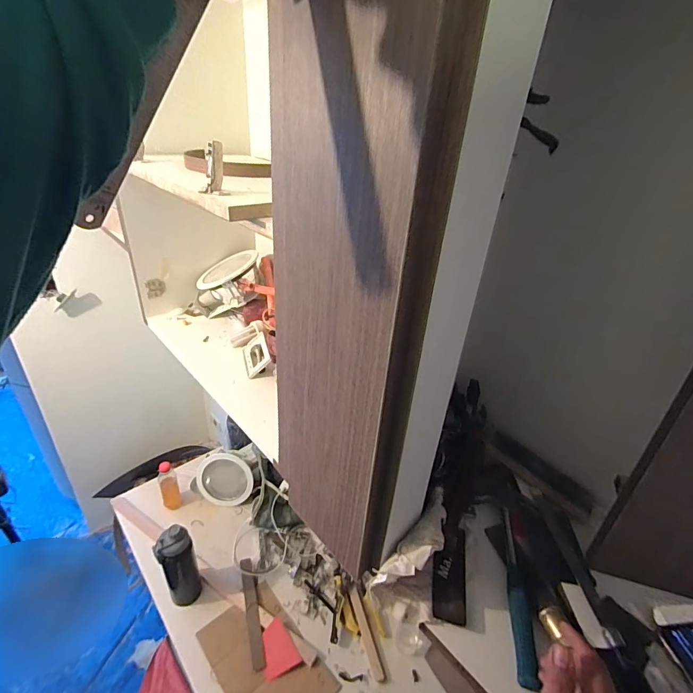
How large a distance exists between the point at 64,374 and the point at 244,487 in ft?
3.416

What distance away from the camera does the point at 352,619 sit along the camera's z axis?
3.328 ft

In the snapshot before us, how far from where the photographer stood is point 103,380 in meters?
1.836

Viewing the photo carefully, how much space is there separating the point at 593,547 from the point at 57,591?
2320 mm

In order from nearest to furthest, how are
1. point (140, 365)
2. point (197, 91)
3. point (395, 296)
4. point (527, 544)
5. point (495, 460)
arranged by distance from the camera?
point (395, 296)
point (527, 544)
point (495, 460)
point (197, 91)
point (140, 365)

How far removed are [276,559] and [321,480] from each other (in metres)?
0.804

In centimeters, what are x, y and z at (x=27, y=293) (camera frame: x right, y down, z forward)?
(-17.3, -2.9, 21.0)

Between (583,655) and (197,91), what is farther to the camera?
(197,91)

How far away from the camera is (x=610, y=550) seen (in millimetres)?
534

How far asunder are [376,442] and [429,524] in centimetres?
19.5

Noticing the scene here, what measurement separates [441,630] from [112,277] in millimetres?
1705

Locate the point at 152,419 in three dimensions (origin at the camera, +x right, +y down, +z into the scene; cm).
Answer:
(-103.3, 38.7, 206.2)

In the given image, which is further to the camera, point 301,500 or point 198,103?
point 198,103

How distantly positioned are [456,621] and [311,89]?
59.3cm

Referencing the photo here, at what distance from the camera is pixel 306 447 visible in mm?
523

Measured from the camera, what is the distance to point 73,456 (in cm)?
190.7

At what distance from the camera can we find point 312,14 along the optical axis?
294 millimetres

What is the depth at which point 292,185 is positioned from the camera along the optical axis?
1.224ft

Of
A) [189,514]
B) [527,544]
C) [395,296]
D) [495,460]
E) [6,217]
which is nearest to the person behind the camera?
[6,217]

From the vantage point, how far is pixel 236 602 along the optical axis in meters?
1.024

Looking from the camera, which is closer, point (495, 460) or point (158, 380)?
point (495, 460)

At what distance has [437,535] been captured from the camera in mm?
495

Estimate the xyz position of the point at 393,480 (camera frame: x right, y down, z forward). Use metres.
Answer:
(0.052, 0.150, 0.433)
